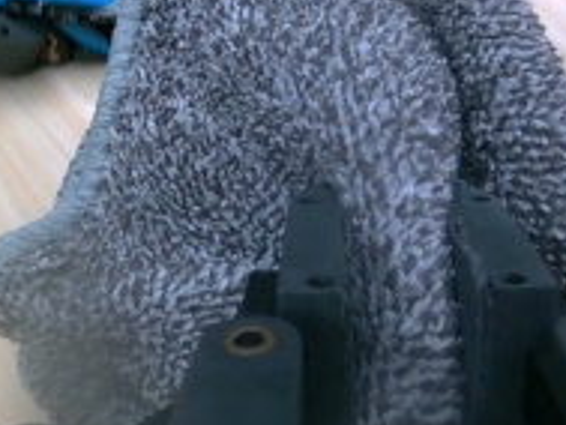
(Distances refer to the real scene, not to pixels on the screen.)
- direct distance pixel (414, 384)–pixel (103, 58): 167mm.
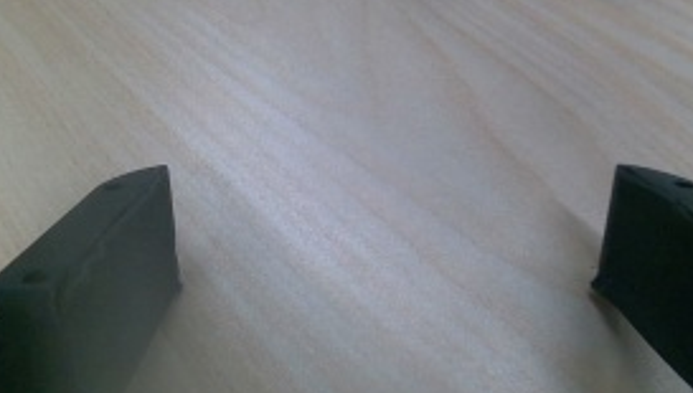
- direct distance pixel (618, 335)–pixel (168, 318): 79mm.
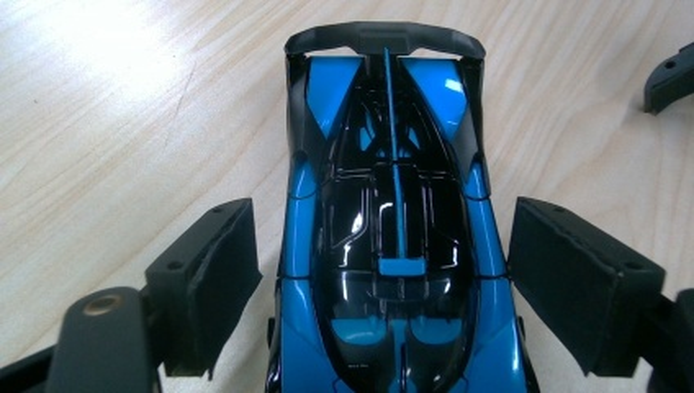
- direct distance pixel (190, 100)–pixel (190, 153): 27mm.
